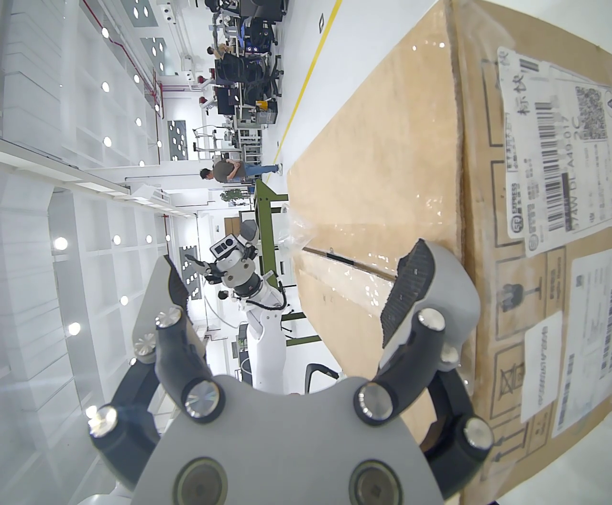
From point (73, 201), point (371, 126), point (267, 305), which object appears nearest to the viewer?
point (371, 126)

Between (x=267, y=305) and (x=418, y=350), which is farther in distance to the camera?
(x=267, y=305)

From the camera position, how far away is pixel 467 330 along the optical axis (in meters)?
0.072

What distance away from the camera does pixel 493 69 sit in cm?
7.5

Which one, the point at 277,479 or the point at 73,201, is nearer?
the point at 277,479

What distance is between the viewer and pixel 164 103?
5482 millimetres

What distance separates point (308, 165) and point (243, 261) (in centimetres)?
26.8

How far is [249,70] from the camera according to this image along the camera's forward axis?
3.111 metres

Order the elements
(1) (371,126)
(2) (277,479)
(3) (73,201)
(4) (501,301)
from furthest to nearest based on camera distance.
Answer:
(3) (73,201), (1) (371,126), (4) (501,301), (2) (277,479)

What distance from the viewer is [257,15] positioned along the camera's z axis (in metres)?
2.472

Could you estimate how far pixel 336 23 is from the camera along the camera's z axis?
4.760ft

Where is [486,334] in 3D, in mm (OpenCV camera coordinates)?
(76, 37, 85)

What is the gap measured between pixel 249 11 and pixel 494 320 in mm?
3633

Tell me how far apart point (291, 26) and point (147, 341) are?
131.12 inches

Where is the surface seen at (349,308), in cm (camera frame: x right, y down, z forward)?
(4.6, 5.8, 19.9)

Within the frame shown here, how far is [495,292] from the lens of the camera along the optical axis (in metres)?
0.083

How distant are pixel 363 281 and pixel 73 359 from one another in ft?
19.853

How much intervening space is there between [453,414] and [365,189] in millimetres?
117

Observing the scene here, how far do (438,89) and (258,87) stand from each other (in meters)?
3.899

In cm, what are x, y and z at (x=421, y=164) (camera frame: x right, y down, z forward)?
(5.3, -3.3, 9.4)

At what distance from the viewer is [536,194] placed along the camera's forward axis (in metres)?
0.083

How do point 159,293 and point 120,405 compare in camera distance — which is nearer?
point 120,405

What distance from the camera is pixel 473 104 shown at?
7.5cm
